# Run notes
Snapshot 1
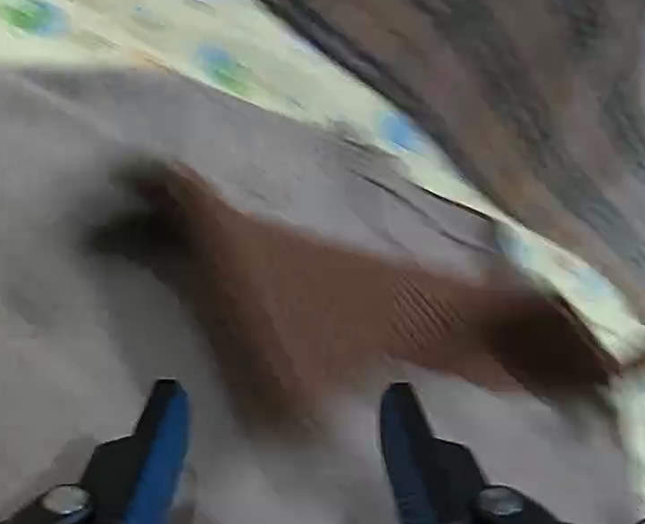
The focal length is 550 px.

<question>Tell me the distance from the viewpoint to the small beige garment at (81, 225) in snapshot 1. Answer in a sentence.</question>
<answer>The camera is 176 mm from the small beige garment at (81, 225) in snapshot 1.</answer>
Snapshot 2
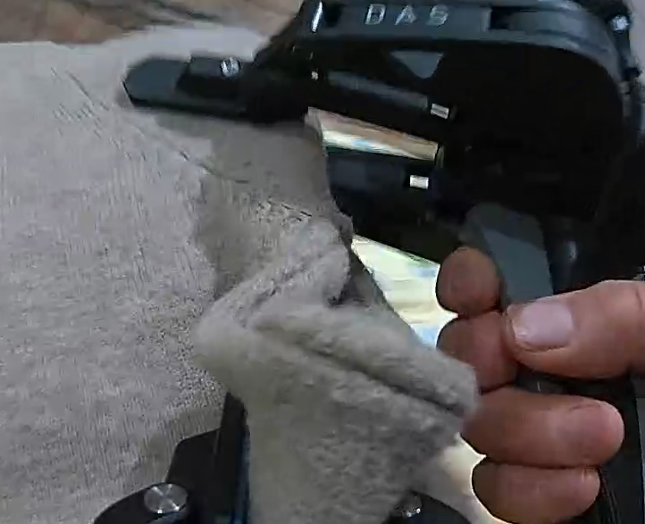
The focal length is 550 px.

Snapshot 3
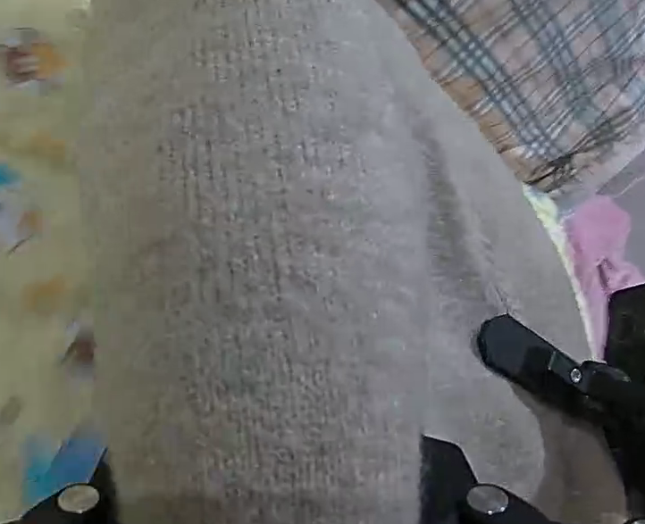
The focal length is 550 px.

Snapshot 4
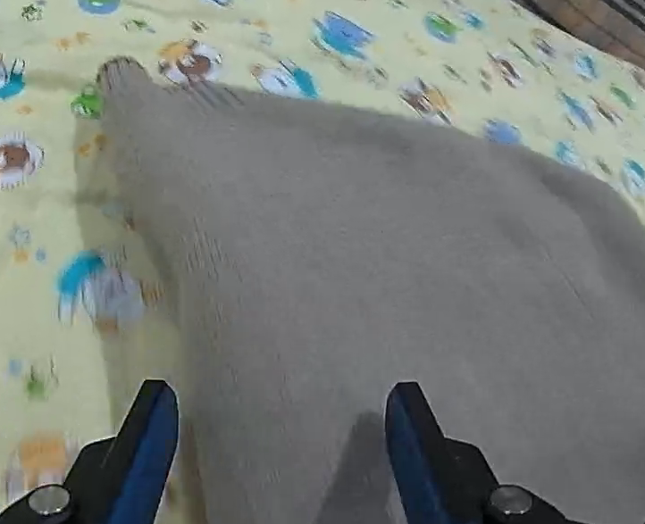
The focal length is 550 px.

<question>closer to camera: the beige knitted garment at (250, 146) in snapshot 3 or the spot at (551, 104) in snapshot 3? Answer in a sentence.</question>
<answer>I'd say the beige knitted garment at (250, 146) in snapshot 3.</answer>
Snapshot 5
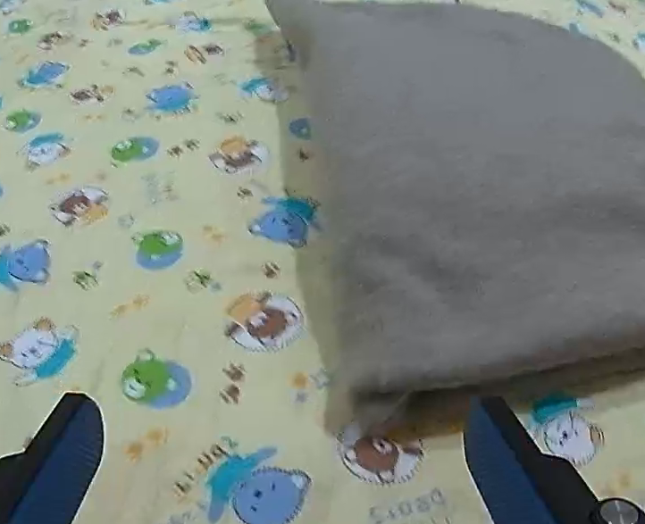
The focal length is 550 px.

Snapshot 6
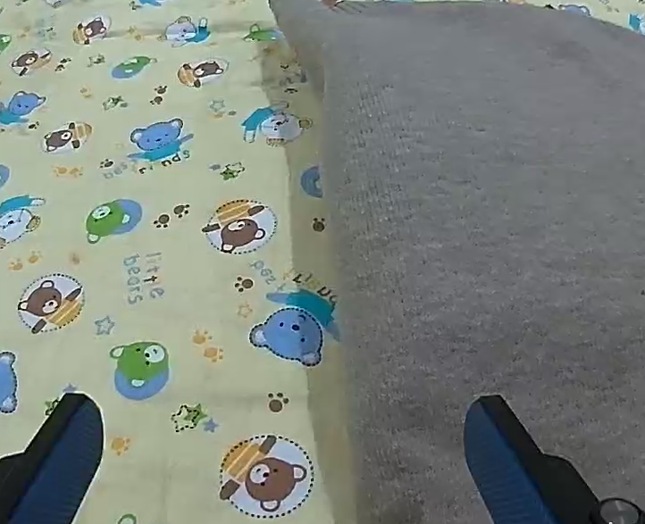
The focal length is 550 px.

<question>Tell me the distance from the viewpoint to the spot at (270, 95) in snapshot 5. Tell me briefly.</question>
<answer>Around 345 mm.</answer>
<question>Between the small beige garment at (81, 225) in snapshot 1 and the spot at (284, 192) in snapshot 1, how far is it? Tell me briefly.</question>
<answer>Best guess: 108 mm.</answer>
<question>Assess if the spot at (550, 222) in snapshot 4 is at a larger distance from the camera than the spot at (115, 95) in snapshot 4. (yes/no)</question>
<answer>Yes.</answer>
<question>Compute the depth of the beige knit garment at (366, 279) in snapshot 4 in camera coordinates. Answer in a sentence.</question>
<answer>That's 171 mm.</answer>
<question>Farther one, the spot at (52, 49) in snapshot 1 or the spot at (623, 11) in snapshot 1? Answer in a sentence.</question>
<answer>The spot at (623, 11) in snapshot 1 sits farther back.</answer>
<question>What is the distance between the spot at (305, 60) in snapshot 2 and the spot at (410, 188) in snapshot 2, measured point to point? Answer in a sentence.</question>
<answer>It's about 73 mm.</answer>
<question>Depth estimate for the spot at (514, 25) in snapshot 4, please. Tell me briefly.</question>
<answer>390 mm from the camera.</answer>
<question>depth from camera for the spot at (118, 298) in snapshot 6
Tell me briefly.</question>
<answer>Roughly 226 mm.</answer>
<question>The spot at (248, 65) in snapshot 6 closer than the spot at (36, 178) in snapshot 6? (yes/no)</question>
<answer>No.</answer>
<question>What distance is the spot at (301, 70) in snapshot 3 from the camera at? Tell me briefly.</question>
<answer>88 mm.</answer>
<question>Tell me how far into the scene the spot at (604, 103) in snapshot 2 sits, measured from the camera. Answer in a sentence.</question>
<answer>The camera is 111 mm from the spot at (604, 103) in snapshot 2.</answer>
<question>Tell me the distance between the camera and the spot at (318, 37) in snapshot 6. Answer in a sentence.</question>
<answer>The spot at (318, 37) in snapshot 6 sits about 252 mm away.</answer>
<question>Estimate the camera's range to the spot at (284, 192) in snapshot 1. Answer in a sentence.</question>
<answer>It's roughly 261 mm from the lens.</answer>
